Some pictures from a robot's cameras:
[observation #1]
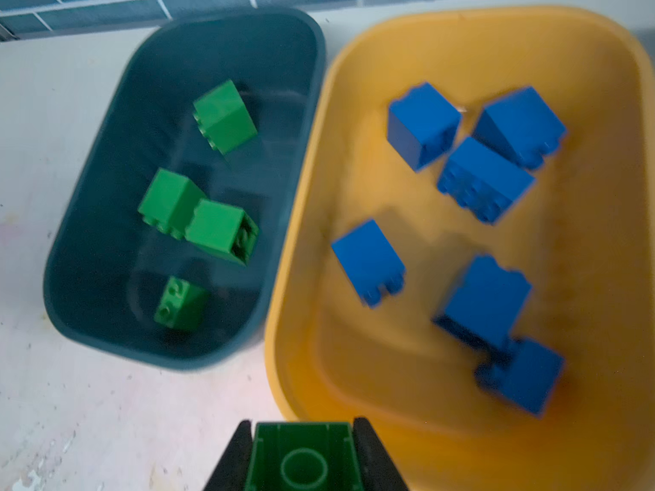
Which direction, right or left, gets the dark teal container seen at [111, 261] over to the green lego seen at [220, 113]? Right
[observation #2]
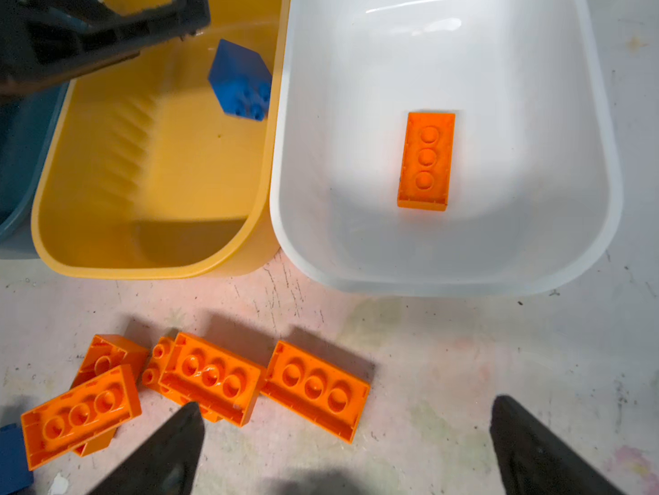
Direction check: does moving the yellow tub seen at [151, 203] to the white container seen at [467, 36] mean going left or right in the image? Right
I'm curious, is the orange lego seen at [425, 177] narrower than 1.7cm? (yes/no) No
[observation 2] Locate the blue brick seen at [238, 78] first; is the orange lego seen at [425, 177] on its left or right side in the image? Right
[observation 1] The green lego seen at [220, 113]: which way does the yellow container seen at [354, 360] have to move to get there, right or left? Left
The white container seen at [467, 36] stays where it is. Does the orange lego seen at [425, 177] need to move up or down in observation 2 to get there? Up
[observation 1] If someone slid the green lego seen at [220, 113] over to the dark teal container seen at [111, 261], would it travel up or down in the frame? Down
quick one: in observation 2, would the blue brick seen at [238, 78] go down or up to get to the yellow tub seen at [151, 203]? Down
